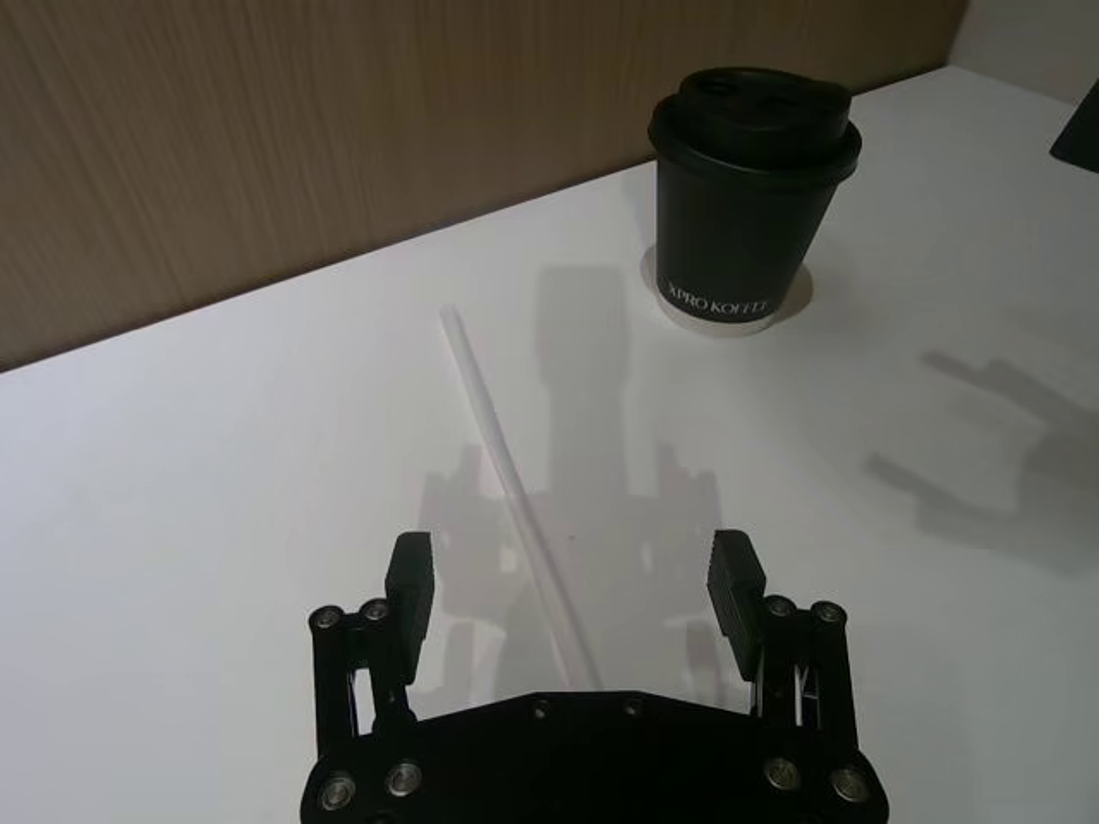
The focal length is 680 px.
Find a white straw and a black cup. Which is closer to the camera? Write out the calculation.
White straw: pixel (574, 656), depth ≈ 22.8 cm
Black cup: pixel (758, 146), depth ≈ 26.6 cm
Compare the depths: 22.8 < 26.6
Closer: white straw
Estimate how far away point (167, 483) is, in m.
0.280
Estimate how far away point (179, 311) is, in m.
0.357
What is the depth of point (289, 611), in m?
0.240
